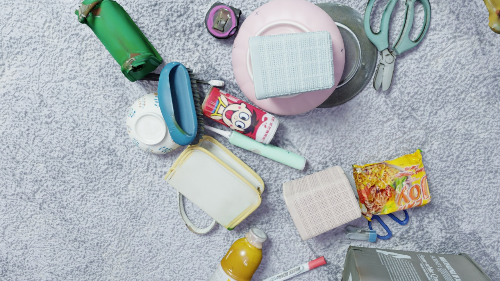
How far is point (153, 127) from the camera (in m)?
0.604
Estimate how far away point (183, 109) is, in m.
0.555
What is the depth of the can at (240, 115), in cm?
62.8
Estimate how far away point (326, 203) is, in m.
0.592
